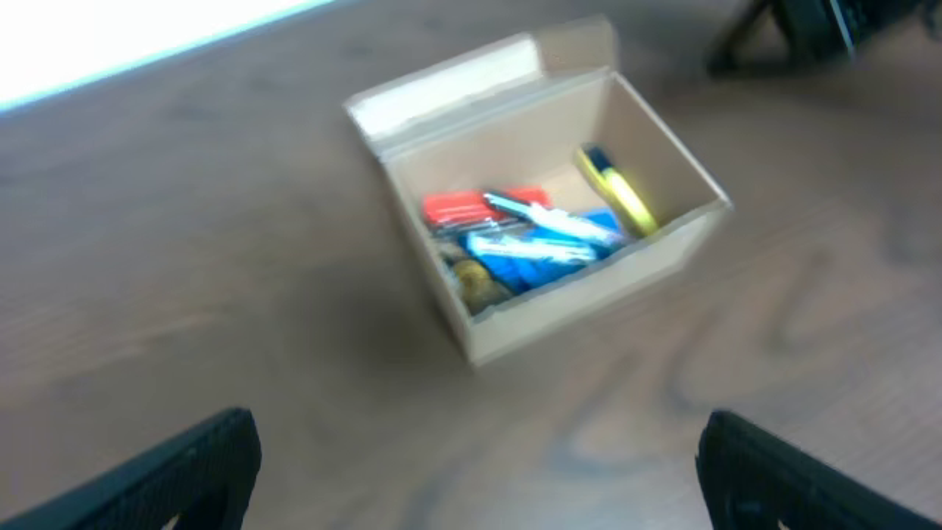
When laying out callouts, which side of the yellow highlighter @ (599, 171), right or left, is farther from the gripper? right
Would the yellow highlighter @ (599, 171) survive a crop that discards everything to the right of the gripper? no
